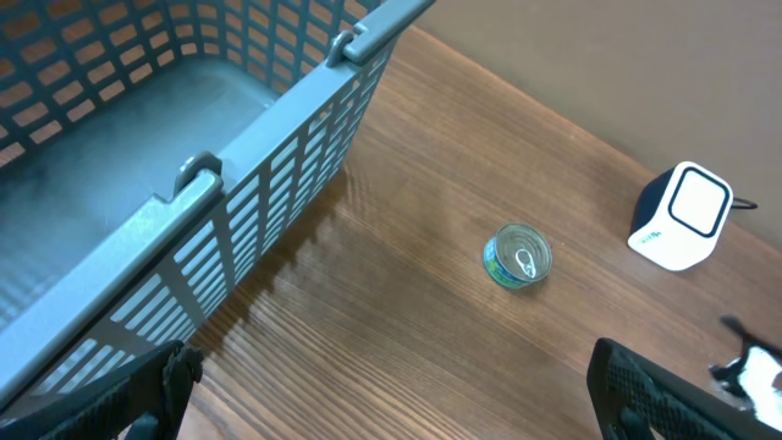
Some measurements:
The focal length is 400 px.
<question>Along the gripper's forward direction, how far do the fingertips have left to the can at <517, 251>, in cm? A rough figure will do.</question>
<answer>34 centimeters.</answer>
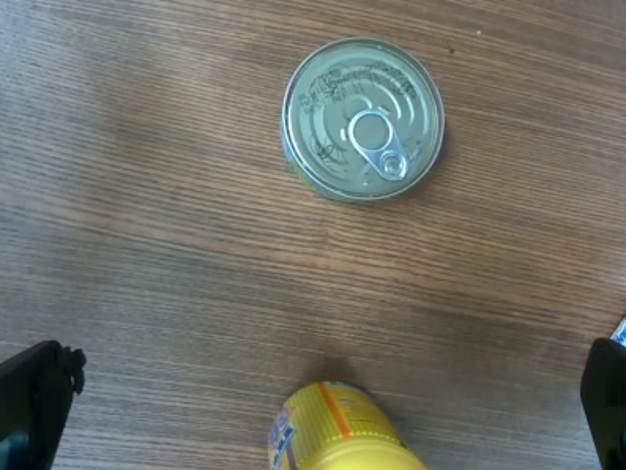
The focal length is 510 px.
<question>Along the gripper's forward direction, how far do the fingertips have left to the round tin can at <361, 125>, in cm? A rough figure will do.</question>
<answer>15 centimeters.</answer>
